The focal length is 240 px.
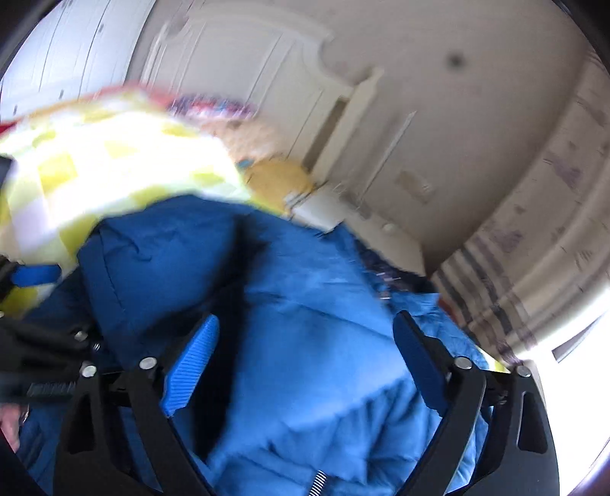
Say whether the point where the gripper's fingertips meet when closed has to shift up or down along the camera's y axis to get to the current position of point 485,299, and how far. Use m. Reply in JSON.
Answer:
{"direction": "down", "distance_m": 0.110}

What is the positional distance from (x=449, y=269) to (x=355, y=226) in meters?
0.366

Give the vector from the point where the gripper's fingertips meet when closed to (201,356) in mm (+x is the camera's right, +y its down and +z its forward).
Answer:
(-43, 6, -48)

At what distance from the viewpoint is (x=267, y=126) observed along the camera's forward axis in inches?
34.90

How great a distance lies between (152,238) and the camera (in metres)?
0.139

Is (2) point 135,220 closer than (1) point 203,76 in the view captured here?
Yes

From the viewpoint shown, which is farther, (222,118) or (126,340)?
(222,118)

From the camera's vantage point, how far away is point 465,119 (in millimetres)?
674

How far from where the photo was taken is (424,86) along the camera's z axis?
0.679m

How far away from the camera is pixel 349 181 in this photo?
3.171 ft

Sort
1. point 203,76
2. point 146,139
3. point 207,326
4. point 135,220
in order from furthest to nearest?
point 203,76 > point 146,139 > point 135,220 > point 207,326

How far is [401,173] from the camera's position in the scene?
87.9 centimetres

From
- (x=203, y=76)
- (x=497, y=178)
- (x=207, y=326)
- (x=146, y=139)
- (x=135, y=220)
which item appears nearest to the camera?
(x=207, y=326)

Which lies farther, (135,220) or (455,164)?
(455,164)

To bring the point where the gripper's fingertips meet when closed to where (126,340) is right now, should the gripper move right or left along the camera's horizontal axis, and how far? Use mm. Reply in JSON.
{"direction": "left", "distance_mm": 100}

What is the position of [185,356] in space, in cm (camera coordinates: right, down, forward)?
(-4.2, 3.6, 6.9)

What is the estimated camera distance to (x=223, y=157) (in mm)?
392

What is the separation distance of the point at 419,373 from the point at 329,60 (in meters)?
1.091

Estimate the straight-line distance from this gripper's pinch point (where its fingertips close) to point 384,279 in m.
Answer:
0.178

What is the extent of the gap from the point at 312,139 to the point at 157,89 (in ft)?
3.731

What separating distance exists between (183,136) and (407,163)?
0.835m

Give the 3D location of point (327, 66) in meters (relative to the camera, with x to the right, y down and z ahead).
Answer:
(0.089, -0.789, 0.762)

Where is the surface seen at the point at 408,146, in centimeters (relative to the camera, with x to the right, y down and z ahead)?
(41.2, -42.9, 82.1)

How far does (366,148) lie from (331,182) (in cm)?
22.2

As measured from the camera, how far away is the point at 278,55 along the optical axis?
2.532 ft

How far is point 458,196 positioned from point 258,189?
0.803 meters

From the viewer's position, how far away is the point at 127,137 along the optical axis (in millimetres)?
242
